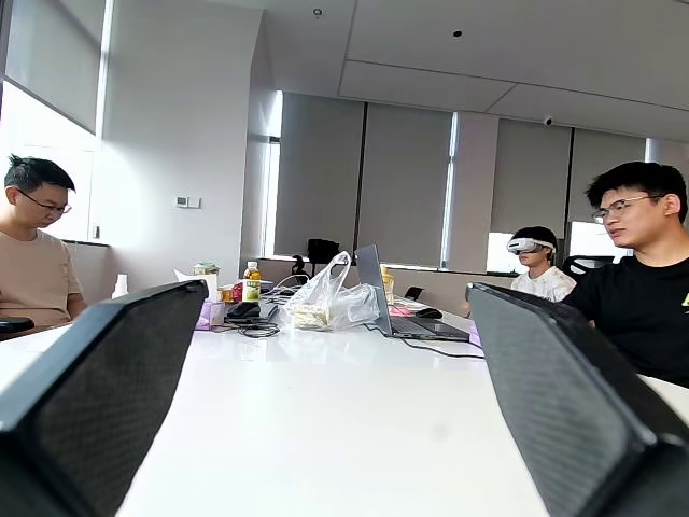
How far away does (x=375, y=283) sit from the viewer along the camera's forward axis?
35.78 inches

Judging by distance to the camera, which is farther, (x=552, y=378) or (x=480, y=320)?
(x=480, y=320)

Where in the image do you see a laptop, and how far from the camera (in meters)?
[376, 282], 0.900 meters

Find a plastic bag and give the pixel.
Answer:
[328,304]

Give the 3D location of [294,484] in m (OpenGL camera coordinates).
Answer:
(-0.038, -0.156, -0.244)

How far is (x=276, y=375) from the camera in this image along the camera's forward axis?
490 mm

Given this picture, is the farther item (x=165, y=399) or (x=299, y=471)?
(x=299, y=471)

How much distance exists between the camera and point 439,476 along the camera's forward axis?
266mm

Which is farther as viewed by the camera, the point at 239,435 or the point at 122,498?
the point at 239,435

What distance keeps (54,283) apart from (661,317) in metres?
2.031

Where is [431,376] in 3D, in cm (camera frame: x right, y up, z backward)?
(14.2, -16.7, -53.7)

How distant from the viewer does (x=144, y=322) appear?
6.8 cm

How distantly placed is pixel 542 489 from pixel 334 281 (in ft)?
2.689

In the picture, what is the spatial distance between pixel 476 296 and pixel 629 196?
1143 millimetres

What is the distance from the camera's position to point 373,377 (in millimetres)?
510

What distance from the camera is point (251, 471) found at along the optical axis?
25.8 centimetres

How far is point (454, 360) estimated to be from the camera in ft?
2.140

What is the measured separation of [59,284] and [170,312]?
1644 millimetres

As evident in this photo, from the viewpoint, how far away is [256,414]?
360mm
